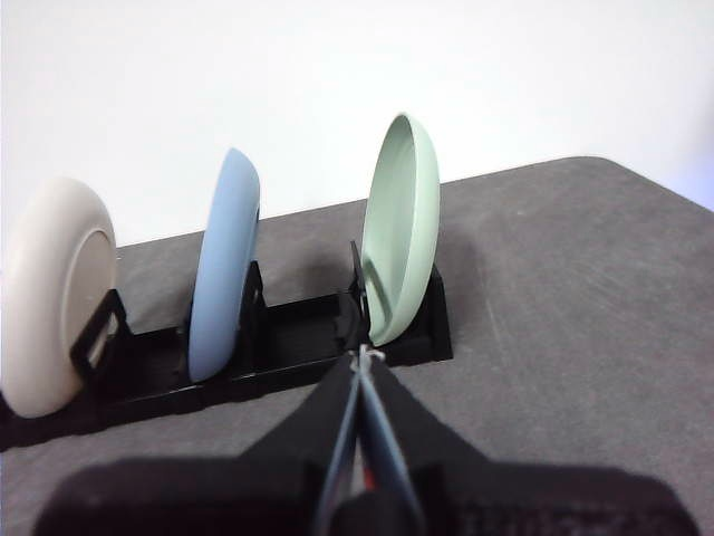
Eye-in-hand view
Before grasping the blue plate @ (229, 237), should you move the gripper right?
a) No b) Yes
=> a
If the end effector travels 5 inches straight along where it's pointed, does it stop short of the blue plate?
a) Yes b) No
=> a
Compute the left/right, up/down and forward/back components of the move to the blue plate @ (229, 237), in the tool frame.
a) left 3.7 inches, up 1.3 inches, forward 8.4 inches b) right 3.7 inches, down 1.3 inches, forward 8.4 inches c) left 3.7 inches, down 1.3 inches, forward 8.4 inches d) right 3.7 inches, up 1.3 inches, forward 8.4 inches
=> c
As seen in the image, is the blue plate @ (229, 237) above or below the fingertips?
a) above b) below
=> a
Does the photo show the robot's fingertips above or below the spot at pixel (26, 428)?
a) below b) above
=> b
